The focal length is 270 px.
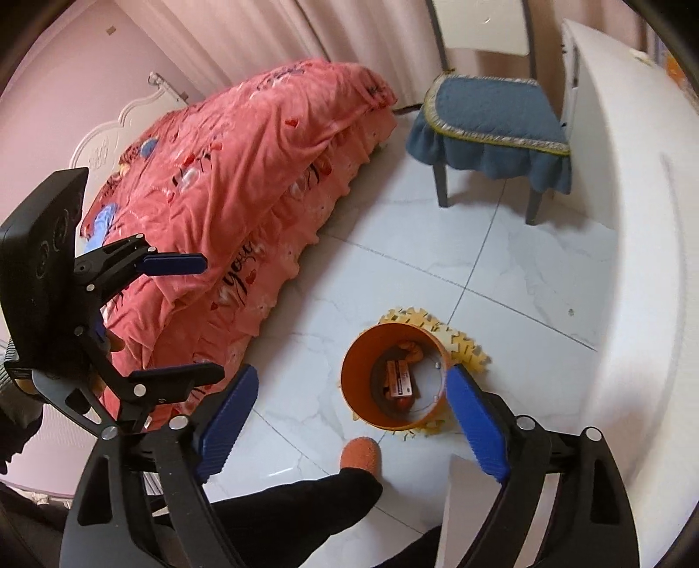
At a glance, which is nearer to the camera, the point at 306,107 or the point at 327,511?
the point at 327,511

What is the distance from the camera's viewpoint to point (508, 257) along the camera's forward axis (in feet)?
2.652

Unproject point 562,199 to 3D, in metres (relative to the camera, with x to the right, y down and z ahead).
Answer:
(0.845, -0.383, 0.763)

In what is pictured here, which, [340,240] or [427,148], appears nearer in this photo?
[427,148]

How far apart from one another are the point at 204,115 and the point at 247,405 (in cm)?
162.4

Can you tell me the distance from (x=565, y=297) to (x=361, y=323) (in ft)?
2.369

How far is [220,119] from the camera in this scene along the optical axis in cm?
86.3

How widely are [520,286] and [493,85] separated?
691 mm

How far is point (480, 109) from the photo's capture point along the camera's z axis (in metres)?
0.565

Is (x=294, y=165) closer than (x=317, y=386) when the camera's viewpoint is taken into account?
Yes

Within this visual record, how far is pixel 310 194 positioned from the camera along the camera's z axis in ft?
2.997

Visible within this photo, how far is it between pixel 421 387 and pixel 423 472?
28.5 centimetres

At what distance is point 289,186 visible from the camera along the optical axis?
822mm

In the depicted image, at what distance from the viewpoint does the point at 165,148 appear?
1219 mm

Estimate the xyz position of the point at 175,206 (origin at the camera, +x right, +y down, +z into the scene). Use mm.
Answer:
(-534, -279, 680)

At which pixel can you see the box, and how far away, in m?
(399, 378), 0.690 m

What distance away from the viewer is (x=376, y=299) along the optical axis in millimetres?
933

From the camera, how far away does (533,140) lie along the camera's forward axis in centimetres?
48.8

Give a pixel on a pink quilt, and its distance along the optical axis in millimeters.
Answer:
(244, 174), 685 millimeters
